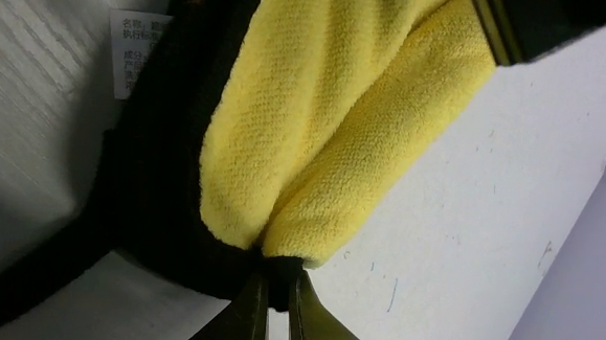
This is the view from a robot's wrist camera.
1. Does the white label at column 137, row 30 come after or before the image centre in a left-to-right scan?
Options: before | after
before
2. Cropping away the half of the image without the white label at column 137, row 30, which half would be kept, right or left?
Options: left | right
left
